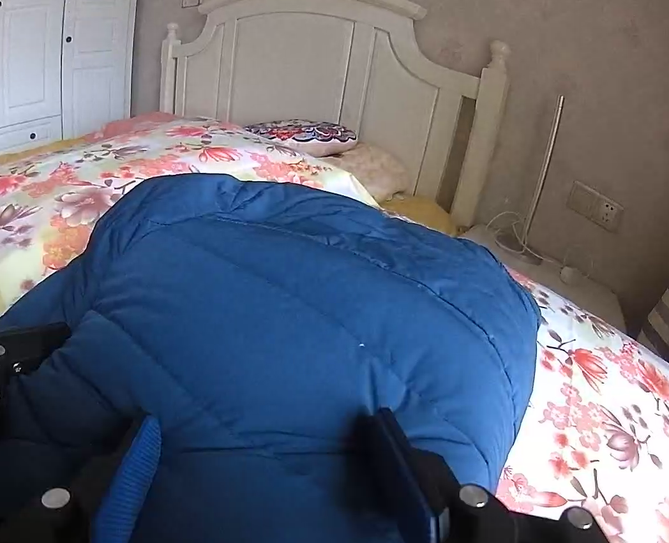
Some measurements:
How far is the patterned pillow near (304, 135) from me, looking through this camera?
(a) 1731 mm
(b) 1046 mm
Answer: (b) 1046 mm
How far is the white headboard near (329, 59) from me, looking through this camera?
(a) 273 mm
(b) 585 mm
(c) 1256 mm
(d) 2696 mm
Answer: (c) 1256 mm
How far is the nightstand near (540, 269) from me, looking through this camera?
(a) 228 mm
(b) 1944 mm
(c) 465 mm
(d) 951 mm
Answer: (d) 951 mm
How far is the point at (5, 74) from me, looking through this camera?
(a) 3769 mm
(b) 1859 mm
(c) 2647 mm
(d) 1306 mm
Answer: (d) 1306 mm
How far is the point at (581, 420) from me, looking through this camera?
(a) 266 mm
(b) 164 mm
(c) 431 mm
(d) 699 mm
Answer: (a) 266 mm
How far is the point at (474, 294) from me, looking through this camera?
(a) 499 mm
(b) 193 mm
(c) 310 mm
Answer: (b) 193 mm
